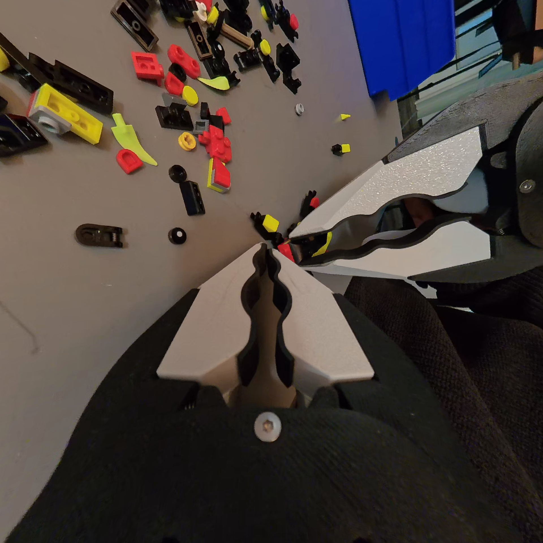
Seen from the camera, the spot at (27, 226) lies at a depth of 7 centimeters.
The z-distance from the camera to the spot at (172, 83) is 11 centimeters.
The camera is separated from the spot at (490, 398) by 19 centimeters.
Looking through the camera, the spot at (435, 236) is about 12 centimeters away.
